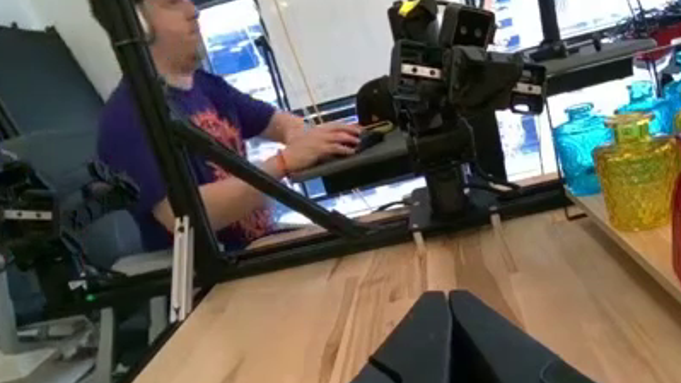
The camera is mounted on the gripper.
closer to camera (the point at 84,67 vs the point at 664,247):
The point at 664,247
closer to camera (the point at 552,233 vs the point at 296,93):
The point at 552,233
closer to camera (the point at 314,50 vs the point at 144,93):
The point at 144,93
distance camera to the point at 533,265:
57.7 cm
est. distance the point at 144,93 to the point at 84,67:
298.4 cm
